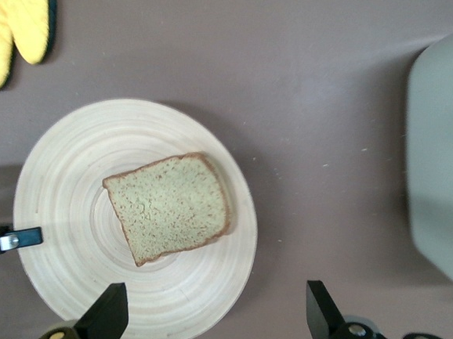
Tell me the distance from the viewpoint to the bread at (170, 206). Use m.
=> 0.344 m.
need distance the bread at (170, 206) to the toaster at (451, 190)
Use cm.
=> 26.9 cm.
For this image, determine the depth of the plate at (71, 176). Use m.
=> 0.372 m.
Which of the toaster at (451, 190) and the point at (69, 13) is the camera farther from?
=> The point at (69, 13).
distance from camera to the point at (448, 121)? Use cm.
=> 23.3 cm.
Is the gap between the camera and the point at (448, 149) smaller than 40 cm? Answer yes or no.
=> Yes.
